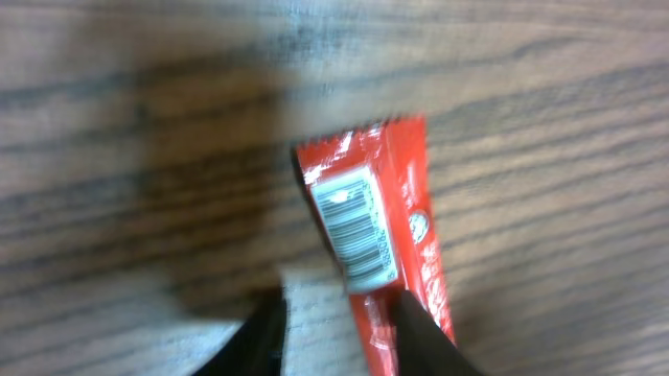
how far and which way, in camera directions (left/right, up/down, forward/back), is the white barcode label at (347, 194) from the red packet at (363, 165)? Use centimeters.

left by 0.4 cm, down by 0.8 cm, forward by 0.1 cm

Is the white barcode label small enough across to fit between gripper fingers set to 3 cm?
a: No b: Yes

b

